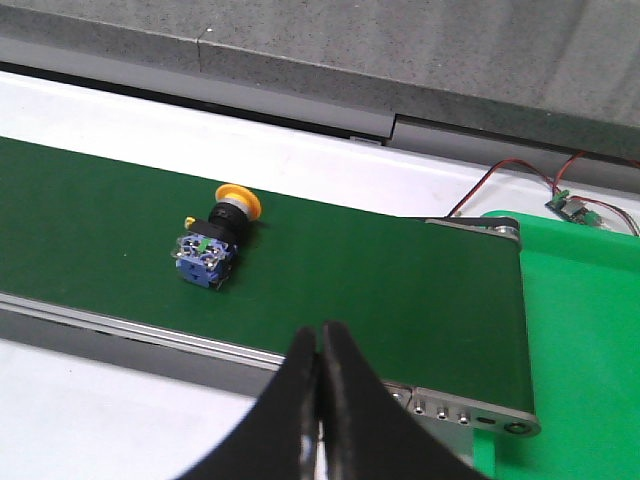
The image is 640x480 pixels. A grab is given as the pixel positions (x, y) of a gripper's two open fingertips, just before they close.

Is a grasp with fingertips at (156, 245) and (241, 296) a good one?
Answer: Yes

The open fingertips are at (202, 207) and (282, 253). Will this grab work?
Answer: No

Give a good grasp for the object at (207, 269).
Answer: [[168, 248], [244, 273]]

